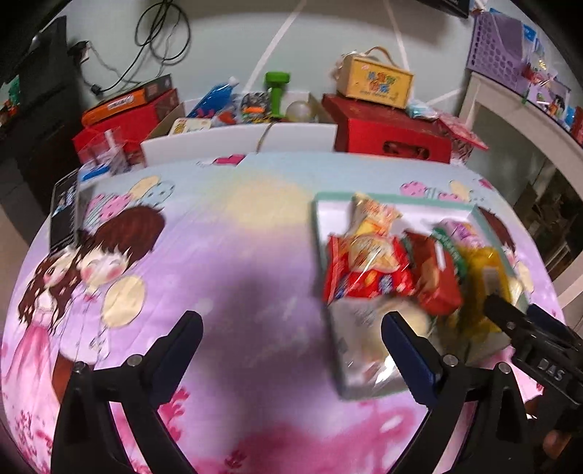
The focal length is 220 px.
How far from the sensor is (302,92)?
56.7 centimetres

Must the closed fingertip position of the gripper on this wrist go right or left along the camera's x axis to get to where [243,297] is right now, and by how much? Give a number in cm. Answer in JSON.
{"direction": "left", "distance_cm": 4.5}

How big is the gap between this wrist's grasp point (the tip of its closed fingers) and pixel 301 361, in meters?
0.07

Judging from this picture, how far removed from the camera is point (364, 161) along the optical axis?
0.38m

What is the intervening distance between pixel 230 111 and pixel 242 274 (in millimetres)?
503

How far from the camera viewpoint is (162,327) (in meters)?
0.18

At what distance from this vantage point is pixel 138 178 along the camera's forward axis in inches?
12.84

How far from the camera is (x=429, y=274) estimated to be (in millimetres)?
157

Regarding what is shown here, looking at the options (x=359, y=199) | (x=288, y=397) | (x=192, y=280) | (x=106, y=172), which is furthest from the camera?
(x=106, y=172)

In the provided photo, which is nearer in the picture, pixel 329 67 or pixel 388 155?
pixel 388 155

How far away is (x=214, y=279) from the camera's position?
0.22 m

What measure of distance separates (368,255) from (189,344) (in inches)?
5.67

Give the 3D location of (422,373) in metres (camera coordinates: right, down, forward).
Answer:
(0.048, 0.045, 0.063)

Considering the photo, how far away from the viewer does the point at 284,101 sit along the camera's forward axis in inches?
22.81

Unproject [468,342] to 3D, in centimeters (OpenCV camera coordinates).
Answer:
(18.1, 9.3, 16.1)

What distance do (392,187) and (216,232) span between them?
0.925ft

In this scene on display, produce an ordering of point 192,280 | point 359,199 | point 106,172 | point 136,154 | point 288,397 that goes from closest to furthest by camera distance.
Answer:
point 288,397 < point 192,280 < point 359,199 < point 106,172 < point 136,154

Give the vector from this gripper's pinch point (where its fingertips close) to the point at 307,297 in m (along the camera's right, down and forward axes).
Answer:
(0.017, 0.010, 0.083)

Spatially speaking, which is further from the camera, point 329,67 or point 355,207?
point 329,67

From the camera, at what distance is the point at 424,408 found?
14.2 centimetres

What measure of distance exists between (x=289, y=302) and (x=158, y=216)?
0.21 m

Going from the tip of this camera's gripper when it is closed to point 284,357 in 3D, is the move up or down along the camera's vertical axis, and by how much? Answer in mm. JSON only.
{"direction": "down", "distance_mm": 57}

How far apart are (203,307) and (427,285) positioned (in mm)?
201

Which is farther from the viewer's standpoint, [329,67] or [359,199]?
[329,67]

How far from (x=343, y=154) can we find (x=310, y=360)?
0.36 m

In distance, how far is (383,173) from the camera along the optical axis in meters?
0.36

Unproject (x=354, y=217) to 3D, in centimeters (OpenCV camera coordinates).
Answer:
(7.7, -4.1, 26.1)
